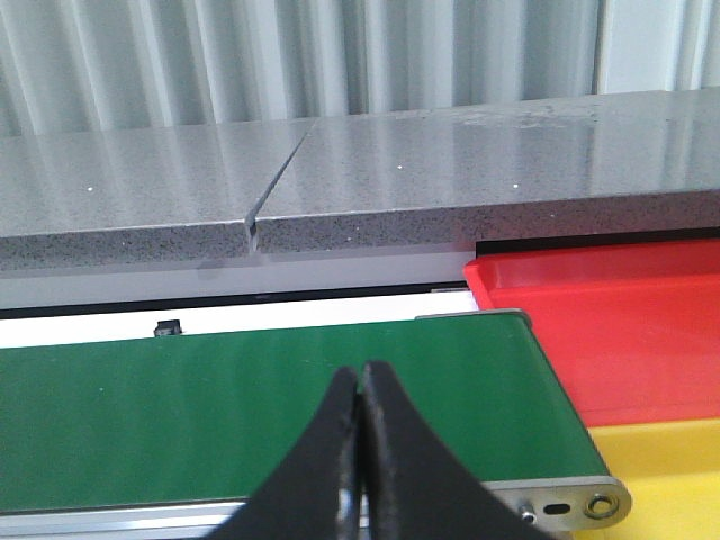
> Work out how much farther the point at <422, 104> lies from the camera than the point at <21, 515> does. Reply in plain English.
The point at <422, 104> is farther by 34.5 in.
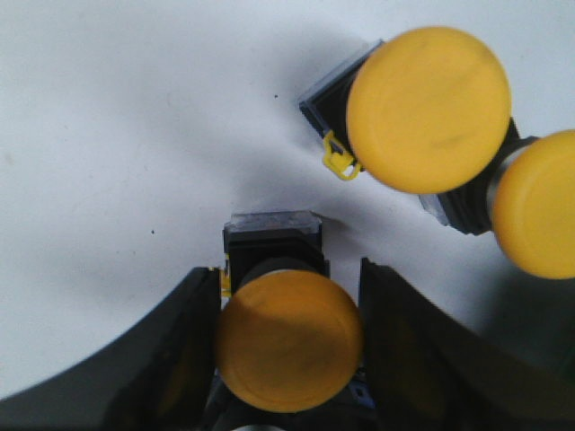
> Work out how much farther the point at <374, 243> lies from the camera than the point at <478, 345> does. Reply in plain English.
The point at <374, 243> is farther by 4.2 in.
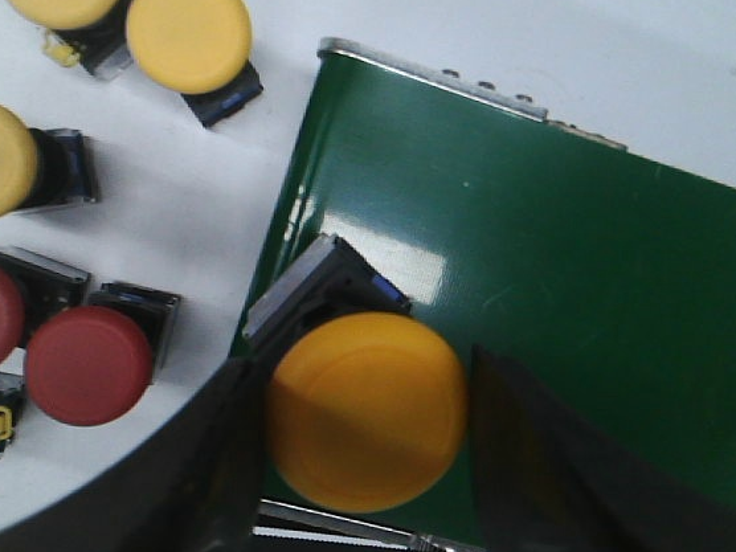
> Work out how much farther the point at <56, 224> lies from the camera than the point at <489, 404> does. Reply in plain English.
The point at <56, 224> is farther by 6.1 in.
